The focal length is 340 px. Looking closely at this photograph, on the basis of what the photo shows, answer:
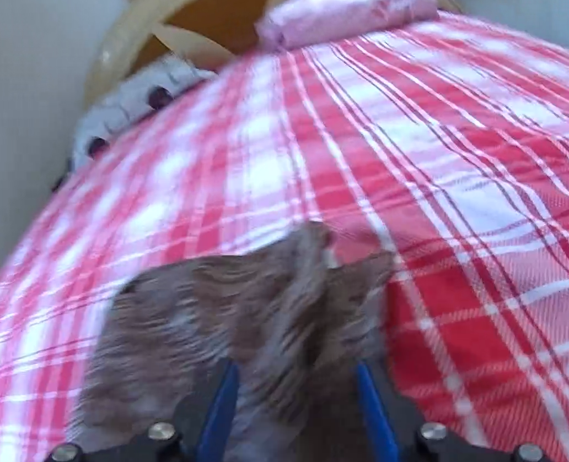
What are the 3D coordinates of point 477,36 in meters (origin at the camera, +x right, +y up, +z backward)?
(0.439, 0.483, -0.613)

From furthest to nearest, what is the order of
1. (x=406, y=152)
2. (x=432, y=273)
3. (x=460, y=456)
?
(x=406, y=152), (x=432, y=273), (x=460, y=456)

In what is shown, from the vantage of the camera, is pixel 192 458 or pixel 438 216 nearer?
pixel 192 458

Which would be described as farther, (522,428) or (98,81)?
(98,81)

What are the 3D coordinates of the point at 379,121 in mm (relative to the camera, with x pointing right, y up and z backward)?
(113, 137, -389)

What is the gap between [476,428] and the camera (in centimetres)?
12.2

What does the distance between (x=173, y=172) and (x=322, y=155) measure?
25.9 cm

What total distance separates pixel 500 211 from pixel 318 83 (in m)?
0.463

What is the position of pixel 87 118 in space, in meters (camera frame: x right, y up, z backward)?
(-0.757, 0.464, -1.113)

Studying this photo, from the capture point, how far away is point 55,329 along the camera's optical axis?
0.332 m

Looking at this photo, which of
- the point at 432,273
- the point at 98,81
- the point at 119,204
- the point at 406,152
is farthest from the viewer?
the point at 98,81

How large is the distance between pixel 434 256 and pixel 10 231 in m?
1.944

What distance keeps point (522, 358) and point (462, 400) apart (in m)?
0.041

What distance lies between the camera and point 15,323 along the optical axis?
401 mm

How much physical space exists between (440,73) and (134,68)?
1483 mm

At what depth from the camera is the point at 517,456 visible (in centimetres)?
5.3

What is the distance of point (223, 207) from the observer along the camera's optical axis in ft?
1.196

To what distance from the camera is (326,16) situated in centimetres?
96.2

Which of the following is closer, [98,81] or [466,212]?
[466,212]

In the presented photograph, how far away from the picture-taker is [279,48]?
40.49 inches

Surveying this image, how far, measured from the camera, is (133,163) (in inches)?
26.47

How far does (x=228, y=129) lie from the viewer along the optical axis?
565 mm

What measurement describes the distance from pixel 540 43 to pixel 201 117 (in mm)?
789
